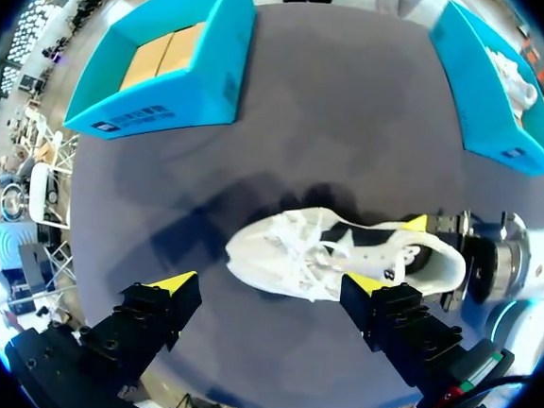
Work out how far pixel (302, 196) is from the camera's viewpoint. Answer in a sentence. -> Pixel (302, 196) lies at roughly 0.273 meters from the camera.
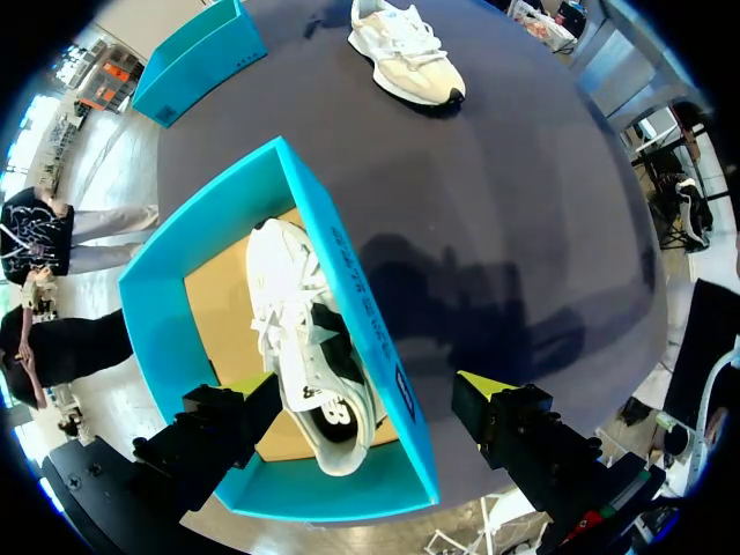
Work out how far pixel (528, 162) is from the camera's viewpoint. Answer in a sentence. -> Pixel (528, 162) lies at roughly 0.276 meters from the camera.
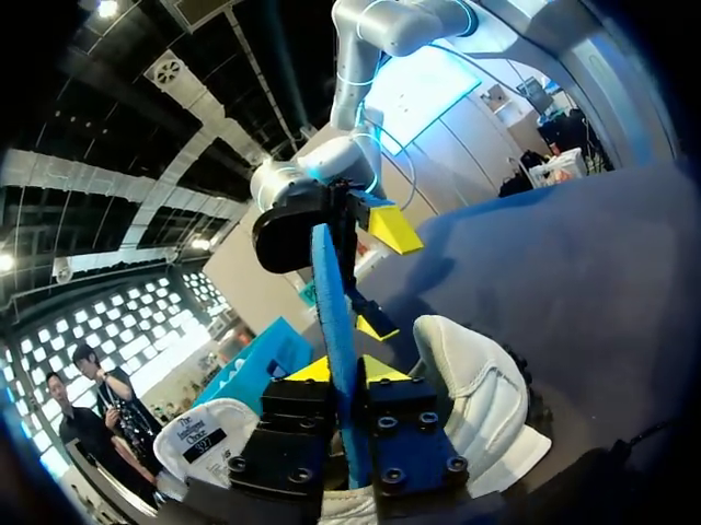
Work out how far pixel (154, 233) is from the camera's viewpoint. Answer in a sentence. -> Pixel (154, 233) lies at roughly 5.122 meters from the camera.
